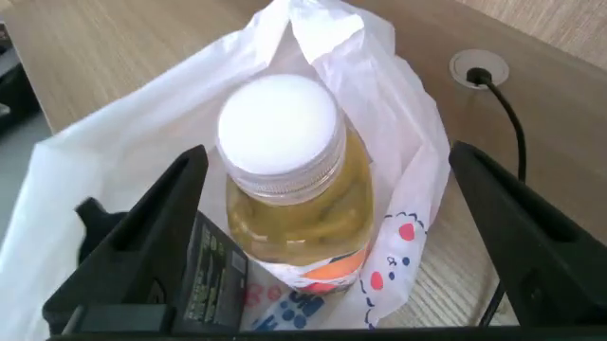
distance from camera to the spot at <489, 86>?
30 cm

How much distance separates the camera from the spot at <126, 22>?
43 cm

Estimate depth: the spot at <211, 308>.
18 cm

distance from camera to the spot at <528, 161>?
25 cm

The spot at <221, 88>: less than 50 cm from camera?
Yep

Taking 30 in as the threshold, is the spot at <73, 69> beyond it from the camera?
Nope

